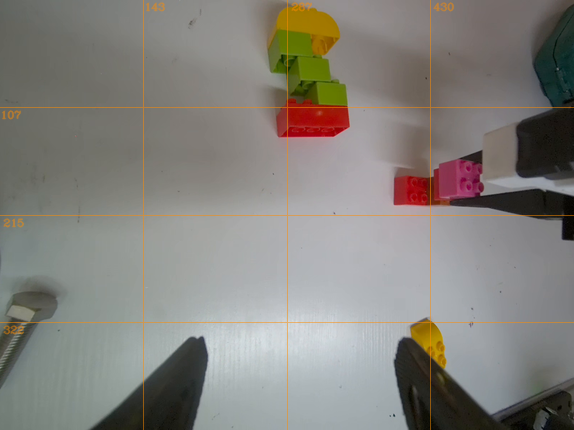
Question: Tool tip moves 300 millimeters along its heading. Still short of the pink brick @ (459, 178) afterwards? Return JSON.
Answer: {"estimate": false}

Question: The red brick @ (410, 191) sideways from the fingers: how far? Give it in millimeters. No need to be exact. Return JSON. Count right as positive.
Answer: {"right_mm": 128}

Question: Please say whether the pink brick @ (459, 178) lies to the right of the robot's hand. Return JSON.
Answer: {"estimate": true}

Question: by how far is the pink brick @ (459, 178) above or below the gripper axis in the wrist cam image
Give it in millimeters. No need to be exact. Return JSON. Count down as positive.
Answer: {"down_mm": -7}

